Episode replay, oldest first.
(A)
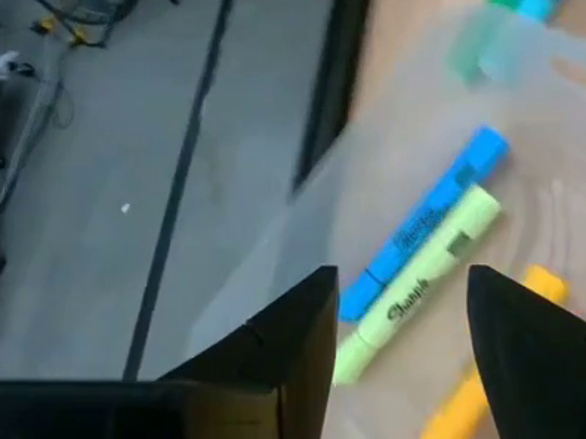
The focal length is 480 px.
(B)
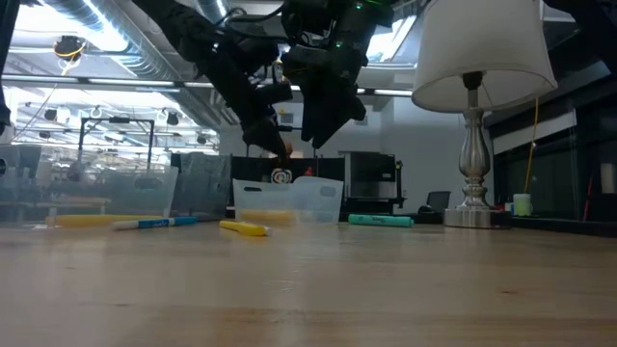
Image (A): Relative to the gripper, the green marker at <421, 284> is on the right.
